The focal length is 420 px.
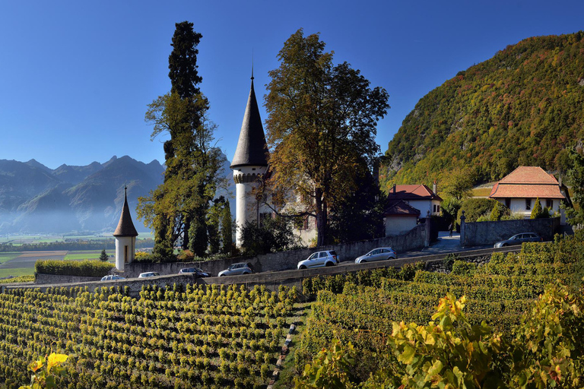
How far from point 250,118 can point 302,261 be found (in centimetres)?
1607

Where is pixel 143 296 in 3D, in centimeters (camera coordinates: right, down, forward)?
(-774, 532, 2173)

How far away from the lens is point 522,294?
15.2 meters

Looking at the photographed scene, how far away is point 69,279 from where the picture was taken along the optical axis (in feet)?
120

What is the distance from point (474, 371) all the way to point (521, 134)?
77386 millimetres

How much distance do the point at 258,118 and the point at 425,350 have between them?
3437 cm

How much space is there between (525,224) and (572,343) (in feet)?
84.8

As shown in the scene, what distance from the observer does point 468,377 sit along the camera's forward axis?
2818mm

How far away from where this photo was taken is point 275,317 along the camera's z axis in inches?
687

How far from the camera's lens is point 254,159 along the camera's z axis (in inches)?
1383

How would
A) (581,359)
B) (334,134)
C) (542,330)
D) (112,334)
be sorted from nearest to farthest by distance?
(542,330) < (581,359) < (112,334) < (334,134)

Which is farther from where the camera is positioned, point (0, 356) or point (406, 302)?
point (0, 356)

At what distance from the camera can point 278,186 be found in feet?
92.7

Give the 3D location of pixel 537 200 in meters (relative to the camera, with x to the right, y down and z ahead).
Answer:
(20.86, 0.49, 35.53)

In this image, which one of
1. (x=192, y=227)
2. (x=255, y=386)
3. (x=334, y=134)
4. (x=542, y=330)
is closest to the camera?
(x=542, y=330)

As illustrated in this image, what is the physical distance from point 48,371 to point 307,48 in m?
25.1

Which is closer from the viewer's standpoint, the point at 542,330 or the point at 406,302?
the point at 542,330

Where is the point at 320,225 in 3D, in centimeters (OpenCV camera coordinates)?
(185, 200, 2716)

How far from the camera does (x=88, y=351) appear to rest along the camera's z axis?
19.4 metres

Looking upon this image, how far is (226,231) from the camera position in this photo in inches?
1446

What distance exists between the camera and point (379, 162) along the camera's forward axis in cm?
2895

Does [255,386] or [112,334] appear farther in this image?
[112,334]

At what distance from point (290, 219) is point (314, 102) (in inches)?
324
